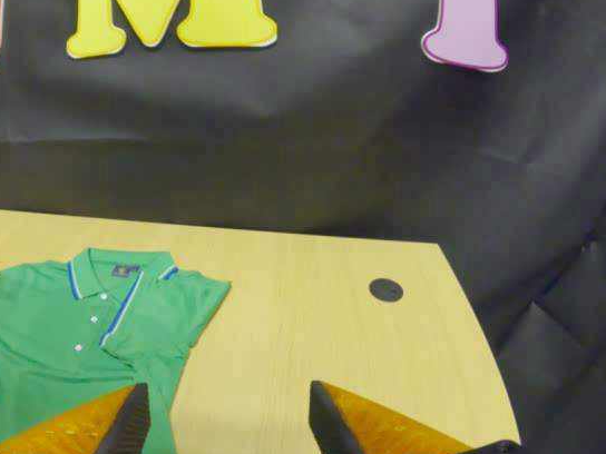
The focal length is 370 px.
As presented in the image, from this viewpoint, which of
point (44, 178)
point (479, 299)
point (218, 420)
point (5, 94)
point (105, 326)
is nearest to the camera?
point (218, 420)

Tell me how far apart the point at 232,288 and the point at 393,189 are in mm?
330

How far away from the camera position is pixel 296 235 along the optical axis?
2.132ft

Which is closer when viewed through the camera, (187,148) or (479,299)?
(187,148)

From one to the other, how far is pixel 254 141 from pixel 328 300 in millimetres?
297

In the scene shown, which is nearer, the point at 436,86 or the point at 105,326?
the point at 105,326

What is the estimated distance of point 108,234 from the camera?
582 mm

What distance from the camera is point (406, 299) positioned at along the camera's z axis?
0.52m

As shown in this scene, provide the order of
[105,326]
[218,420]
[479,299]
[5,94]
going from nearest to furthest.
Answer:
1. [218,420]
2. [105,326]
3. [5,94]
4. [479,299]

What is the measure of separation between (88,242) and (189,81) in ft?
1.19

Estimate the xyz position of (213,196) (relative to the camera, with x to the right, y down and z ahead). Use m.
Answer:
(-0.155, -0.061, 0.607)

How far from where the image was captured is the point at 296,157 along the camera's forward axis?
56.7 cm

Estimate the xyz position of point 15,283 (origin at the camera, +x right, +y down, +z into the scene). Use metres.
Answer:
(-0.438, 0.100, 0.413)

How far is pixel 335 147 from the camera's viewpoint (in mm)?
558

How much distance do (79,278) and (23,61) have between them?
465 mm

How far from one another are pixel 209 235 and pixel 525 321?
78.9 centimetres

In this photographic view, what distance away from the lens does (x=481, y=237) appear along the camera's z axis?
654 mm

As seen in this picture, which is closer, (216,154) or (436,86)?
(436,86)

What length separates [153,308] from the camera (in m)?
0.43

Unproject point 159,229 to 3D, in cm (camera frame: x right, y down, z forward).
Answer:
(-26.2, 0.5, 62.0)

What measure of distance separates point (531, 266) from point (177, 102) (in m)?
0.79

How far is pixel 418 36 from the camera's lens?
443 millimetres

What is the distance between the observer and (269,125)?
0.53 m
